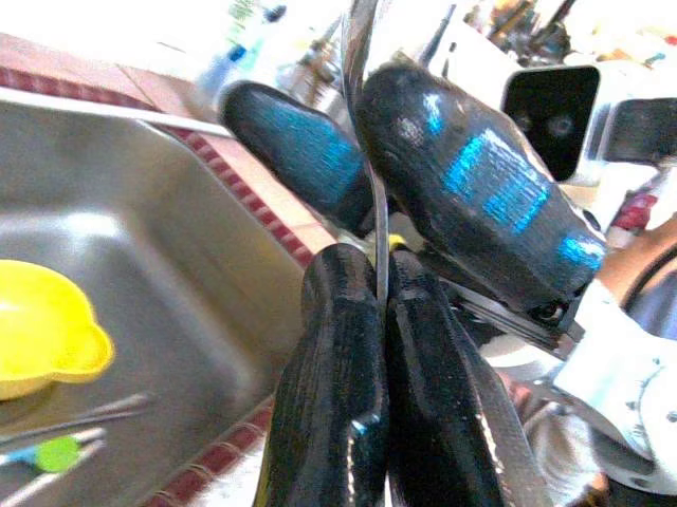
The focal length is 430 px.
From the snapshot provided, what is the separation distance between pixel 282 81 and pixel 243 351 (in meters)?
0.365

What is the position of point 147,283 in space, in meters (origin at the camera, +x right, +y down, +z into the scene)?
(-0.216, 0.034, 0.471)

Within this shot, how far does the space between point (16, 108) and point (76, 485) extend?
11.48 inches

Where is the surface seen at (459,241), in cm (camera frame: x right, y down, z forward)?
(2.1, -0.2, 7.7)

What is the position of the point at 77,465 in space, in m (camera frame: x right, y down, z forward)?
(-0.198, 0.159, 0.316)

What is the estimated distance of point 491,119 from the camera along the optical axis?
73 mm

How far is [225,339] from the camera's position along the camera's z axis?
0.465 metres

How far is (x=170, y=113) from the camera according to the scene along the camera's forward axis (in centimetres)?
46.6

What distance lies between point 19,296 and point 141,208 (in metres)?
0.159

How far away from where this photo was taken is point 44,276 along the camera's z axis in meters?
0.349

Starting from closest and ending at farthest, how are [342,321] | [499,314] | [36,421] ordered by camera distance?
[342,321], [499,314], [36,421]

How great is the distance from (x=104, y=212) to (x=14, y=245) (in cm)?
8.9

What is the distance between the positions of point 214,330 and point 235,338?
0.025 m

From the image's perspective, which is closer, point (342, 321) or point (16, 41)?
point (342, 321)

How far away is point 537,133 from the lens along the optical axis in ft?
0.520

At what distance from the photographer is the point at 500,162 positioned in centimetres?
7.3

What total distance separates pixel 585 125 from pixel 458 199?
10.3cm

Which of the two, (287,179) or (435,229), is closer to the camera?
(435,229)

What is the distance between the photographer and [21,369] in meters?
0.319

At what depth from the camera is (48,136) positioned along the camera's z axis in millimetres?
370

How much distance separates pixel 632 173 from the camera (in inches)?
6.13

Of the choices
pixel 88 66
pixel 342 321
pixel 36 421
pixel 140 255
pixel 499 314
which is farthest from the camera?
pixel 140 255

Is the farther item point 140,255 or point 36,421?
point 140,255
